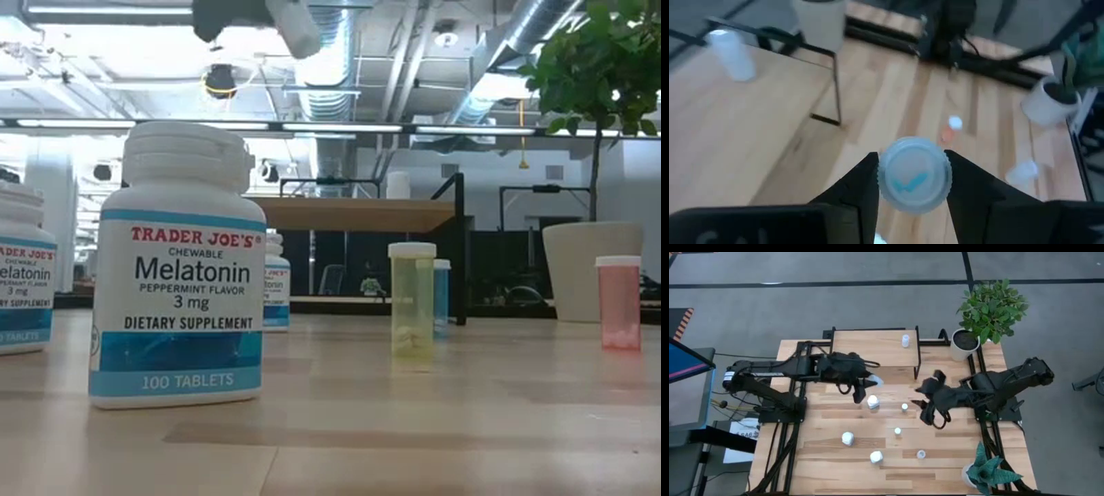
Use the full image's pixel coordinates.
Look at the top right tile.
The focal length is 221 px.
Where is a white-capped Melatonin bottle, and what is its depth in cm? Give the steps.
Location: (914, 174)
Opposite edges: (915, 137), (915, 213)
Size in the image = 213 − 137 = 76 px
Real size ≈ 3.0 cm
Depth = focal length × real size / size in the image = 221 × 3.0 / 76 = 8.7 cm
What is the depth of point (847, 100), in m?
0.50
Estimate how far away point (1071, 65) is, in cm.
44.7
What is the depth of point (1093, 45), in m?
0.43
